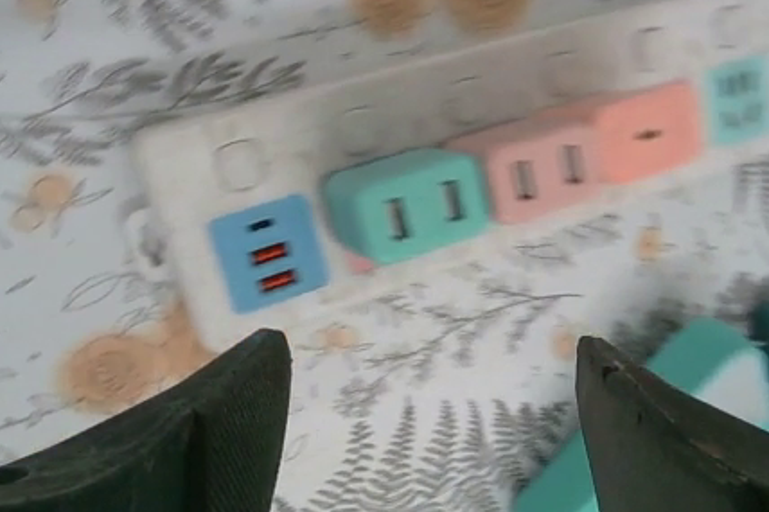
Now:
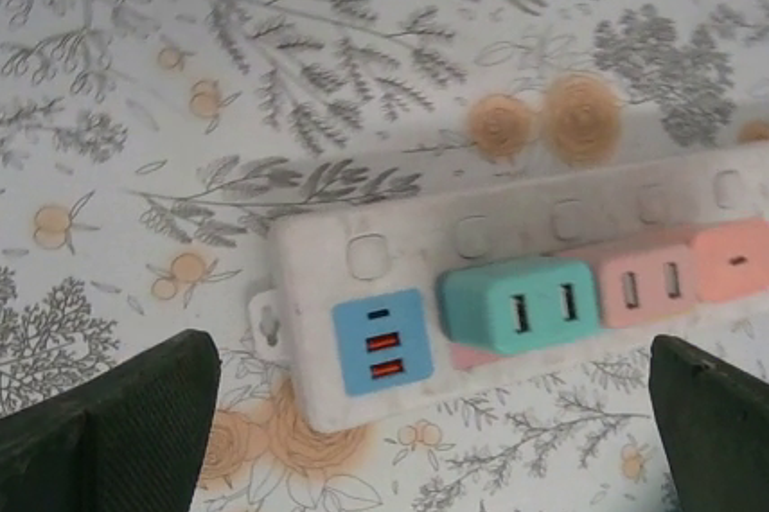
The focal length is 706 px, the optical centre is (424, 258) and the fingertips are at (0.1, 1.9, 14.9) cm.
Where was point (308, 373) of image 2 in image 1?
[191, 293]
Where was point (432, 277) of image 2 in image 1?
[315, 180]
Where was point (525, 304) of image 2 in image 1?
[403, 207]
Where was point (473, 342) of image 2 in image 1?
[357, 249]
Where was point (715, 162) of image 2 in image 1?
[636, 19]
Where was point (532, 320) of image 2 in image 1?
[412, 224]
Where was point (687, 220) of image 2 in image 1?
[602, 88]
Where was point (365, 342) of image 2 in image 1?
[249, 256]
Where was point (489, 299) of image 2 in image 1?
[361, 206]
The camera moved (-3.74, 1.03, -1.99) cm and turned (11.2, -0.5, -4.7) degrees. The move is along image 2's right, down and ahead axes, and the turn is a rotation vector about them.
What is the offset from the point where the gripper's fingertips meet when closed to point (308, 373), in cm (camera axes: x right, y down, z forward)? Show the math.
Match in image 1: (191, 293)
Lens distortion: small
With the camera's turn undone = (191, 293) rotated by (-11.2, 0.5, 4.7) degrees = (184, 414)
Parallax in x = 184 - 308 = -124 px
Pixels from centre = 184 - 424 = -240 px
Depth = (focal length × move right - pixels from centre × move ahead) / parallax = (706 × (-3.74) - (-240) × (-1.99)) / (-124) = (-2640.44 - 477.6) / (-124) = -3118.04 / (-124) = 25.1 cm
Right of the camera = (x - centre x) × depth / focal length = (308 - 424) × 25.1 / 706 = -4.1 cm
Down from the camera = (y - centre y) × depth / focal length = (373 - 258) × 25.1 / 706 = 4.1 cm
From the fingertips = (right, down, depth) - fingertips = (-4.1, 4.1, 25.1) - (0.1, 1.9, 14.9) = (-4.2, 2.2, 10.2) cm
Would closing now pinch that exact spot? no
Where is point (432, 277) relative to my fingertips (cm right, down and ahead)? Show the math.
Match in image 1: (315, 180)
Lens distortion: small
With the camera's turn undone = (315, 180) rotated by (-11.2, 0.5, 4.7) degrees = (323, 310)
Parallax in x = 323 - 432 = -109 px
Pixels from centre = 323 - 424 = -101 px
Depth = (focal length × move right - pixels from centre × move ahead) / parallax = (706 × (-3.74) - (-101) × (-1.99)) / (-109) = (-2640.44 - 200.99) / (-109) = -2841.43 / (-109) = 26.1 cm
Right of the camera = (x - centre x) × depth / focal length = (432 - 424) × 26.1 / 706 = 0.3 cm
Down from the camera = (y - centre y) × depth / focal length = (277 - 258) × 26.1 / 706 = 0.7 cm
From the fingertips = (right, down, depth) - fingertips = (0.3, 0.7, 26.1) - (0.1, 1.9, 14.9) = (0.2, -1.2, 11.2) cm
Would closing now pinch that exact spot? no
